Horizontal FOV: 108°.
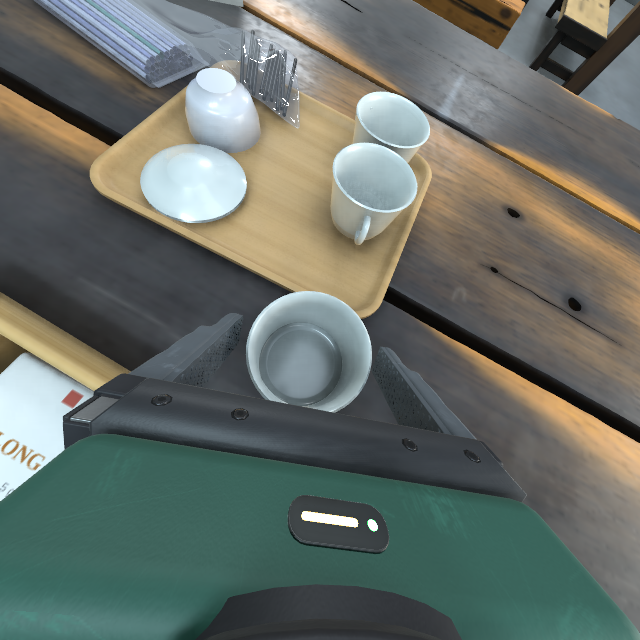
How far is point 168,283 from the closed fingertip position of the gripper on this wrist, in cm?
15.6

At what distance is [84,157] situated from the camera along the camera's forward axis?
249mm

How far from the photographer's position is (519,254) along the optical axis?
31.9 centimetres

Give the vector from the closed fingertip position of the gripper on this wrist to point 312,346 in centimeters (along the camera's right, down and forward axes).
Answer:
(0.0, 0.6, 4.0)

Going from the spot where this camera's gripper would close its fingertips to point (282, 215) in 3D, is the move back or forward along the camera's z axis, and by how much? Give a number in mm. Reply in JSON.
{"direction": "forward", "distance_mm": 78}

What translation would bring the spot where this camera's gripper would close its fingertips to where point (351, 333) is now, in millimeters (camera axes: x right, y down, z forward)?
(32, -9, -8)

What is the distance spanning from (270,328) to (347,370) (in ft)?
0.25

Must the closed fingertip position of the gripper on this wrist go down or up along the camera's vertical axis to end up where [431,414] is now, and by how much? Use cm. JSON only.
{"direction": "down", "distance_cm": 2.5}

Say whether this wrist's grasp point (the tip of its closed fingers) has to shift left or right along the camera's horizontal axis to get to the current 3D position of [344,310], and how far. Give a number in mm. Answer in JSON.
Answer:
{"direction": "right", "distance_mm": 25}

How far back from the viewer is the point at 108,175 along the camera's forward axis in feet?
0.78

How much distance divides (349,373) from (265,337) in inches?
3.09

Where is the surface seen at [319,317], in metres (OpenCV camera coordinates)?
(0.000, -0.002, 0.203)

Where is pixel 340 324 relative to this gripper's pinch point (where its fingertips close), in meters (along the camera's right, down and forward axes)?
(0.025, -0.016, 0.003)

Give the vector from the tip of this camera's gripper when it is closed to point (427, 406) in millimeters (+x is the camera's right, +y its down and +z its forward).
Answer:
(61, 23, -70)

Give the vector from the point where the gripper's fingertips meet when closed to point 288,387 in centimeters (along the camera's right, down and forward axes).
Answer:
(-2.1, 4.2, 2.4)

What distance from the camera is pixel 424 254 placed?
29.0 centimetres

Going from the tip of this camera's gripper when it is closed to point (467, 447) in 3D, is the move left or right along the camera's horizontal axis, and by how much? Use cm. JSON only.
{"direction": "right", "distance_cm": 5.5}

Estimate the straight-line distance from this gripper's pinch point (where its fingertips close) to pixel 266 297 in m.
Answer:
0.08

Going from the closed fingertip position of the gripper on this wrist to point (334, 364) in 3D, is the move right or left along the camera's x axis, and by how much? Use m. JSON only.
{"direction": "right", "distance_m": 0.022}

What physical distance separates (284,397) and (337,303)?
0.10 m
